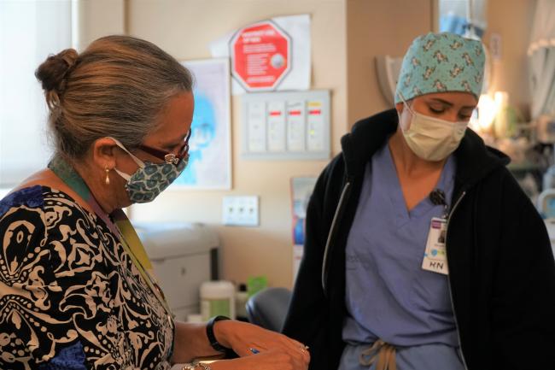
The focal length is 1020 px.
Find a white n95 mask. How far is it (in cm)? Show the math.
Position in the image: (432, 136)
Edges: (401, 130), (460, 140)
Apparent size = sqrt((460 - 401)^2 + (140 - 130)^2) = 60 px
True size: about 12.9 cm
Depth = focal length * true size / apparent size = 1020 * 12.9 / 60 = 219.3 cm
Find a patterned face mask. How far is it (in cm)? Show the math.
Position in the image: (149, 177)
Edges: (125, 184), (186, 166)
Apparent size = sqrt((186 - 125)^2 + (184 - 166)^2) = 64 px
True size: about 11.1 cm
Depth = focal length * true size / apparent size = 1020 * 11.1 / 64 = 176.9 cm
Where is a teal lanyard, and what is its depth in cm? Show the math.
Position in the image: (114, 226)
Edges: (56, 156), (172, 315)
Apparent size = sqrt((172 - 56)^2 + (315 - 156)^2) = 197 px
True size: about 35.8 cm
Depth = focal length * true size / apparent size = 1020 * 35.8 / 197 = 185.4 cm
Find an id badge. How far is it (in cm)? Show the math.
Position in the image: (436, 248)
Edges: (435, 272), (437, 217)
Apparent size = sqrt((437 - 435)^2 + (272 - 217)^2) = 55 px
True size: about 11.5 cm
Depth = focal length * true size / apparent size = 1020 * 11.5 / 55 = 213.3 cm
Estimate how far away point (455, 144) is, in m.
2.23
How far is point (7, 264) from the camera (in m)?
1.57
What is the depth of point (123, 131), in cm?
172.6
